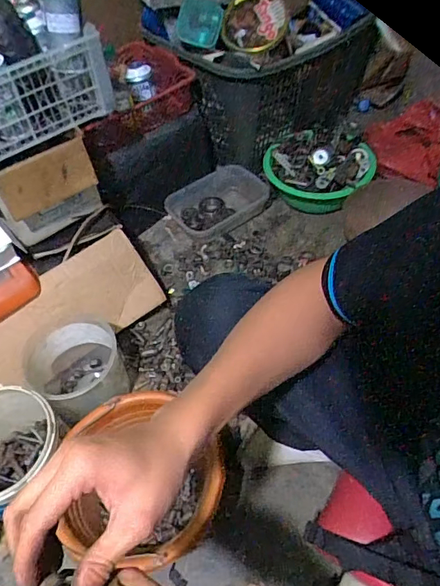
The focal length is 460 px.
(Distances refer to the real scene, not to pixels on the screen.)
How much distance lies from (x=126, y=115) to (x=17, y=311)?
1.512 ft

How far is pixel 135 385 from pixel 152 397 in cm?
17.5

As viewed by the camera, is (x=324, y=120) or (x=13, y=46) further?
(x=324, y=120)

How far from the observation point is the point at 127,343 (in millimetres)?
966

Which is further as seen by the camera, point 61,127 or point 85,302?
point 85,302

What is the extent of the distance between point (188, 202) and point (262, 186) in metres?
0.202

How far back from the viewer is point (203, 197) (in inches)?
46.58

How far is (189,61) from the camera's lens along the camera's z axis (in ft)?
3.315

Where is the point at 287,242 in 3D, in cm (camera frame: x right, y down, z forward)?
(16.3, -12.3, 111.6)

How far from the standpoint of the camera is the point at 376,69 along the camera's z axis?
4.249ft

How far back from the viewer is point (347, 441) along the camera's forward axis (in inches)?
19.06

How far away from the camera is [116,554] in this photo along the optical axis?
0.285 meters

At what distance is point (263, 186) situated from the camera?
121.0cm

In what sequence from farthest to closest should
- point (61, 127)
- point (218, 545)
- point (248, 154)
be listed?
point (248, 154), point (61, 127), point (218, 545)

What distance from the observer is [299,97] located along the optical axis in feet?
3.755

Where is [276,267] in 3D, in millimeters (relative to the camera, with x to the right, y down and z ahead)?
(131, -59, 1067)

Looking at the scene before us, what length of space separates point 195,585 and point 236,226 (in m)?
0.758

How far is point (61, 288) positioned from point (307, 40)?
78.9 centimetres

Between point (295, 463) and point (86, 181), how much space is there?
25.70 inches

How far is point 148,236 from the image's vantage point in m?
1.150

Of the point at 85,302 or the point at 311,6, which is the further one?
the point at 311,6

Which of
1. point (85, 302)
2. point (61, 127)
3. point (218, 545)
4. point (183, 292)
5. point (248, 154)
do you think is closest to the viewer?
point (218, 545)

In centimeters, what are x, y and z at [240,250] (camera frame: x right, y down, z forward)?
(4.8, -10.2, 109.7)
